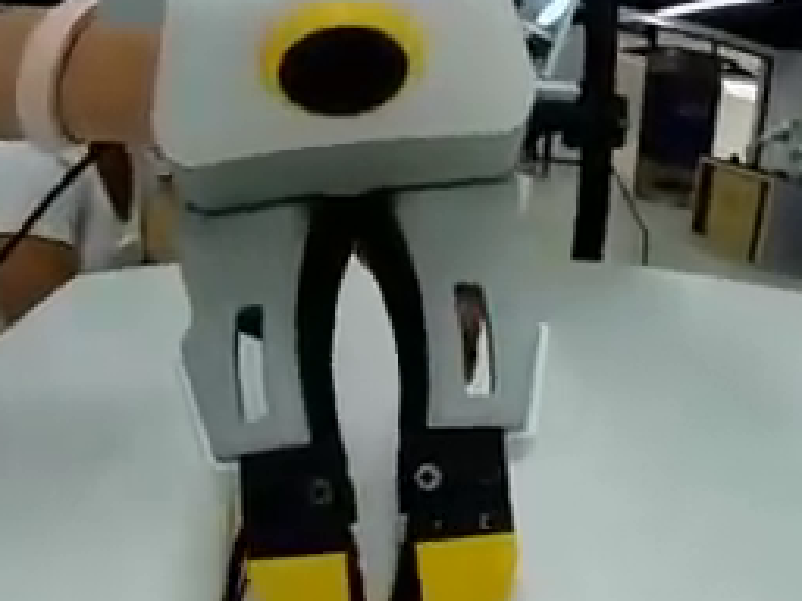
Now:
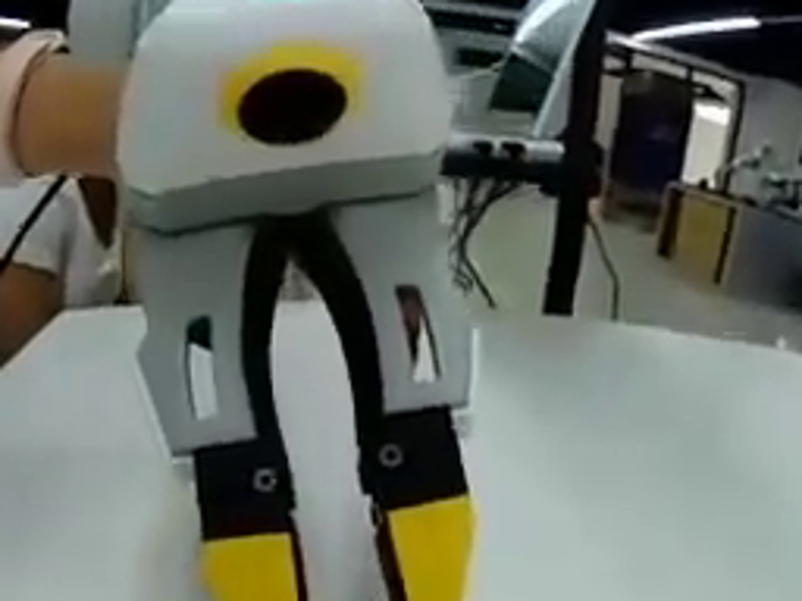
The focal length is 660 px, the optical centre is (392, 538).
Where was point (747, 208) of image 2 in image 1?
[779, 181]
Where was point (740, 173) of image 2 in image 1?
[771, 147]
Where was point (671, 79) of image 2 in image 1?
[697, 56]
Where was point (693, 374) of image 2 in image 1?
[733, 321]
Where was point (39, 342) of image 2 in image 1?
[50, 303]
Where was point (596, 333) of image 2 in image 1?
[629, 279]
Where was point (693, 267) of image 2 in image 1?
[728, 244]
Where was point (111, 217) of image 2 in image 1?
[127, 192]
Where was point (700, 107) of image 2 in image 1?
[727, 83]
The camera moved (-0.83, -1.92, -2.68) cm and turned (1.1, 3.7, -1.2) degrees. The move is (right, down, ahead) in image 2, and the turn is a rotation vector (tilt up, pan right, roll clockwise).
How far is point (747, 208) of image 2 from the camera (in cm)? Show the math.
Same point in image 1: (779, 181)
Lens distortion: too large to triangulate
Estimated depth ≈ 368.4 cm
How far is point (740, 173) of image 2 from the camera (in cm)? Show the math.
Same point in image 1: (771, 147)
Lens distortion: too large to triangulate
Estimated depth ≈ 417.4 cm
